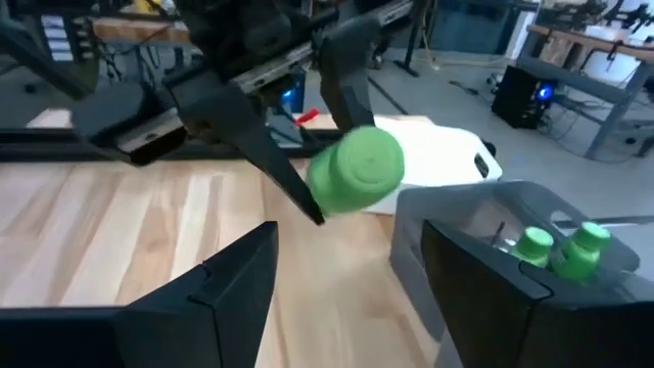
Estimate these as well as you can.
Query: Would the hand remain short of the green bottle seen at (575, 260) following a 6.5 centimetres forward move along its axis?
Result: Yes.
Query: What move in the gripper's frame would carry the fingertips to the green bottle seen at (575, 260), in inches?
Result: The gripper should go 8.5 inches right, 4.5 inches down and 6.2 inches forward.
